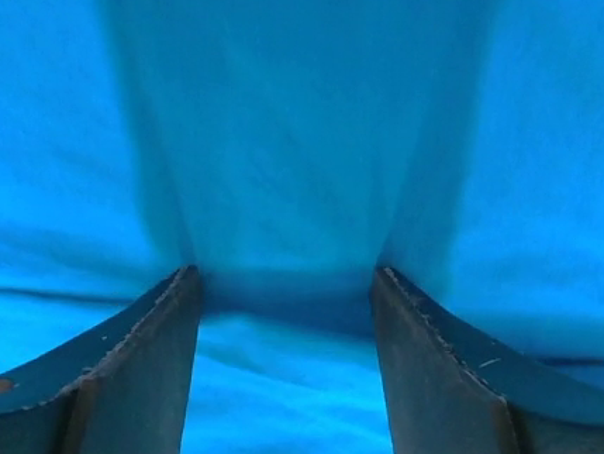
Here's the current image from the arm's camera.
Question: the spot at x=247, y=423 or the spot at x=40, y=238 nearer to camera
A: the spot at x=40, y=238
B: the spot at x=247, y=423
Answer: A

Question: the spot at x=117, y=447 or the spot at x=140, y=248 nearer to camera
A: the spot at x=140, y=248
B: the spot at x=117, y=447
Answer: B

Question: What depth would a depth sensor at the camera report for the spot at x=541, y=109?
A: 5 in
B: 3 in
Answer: A

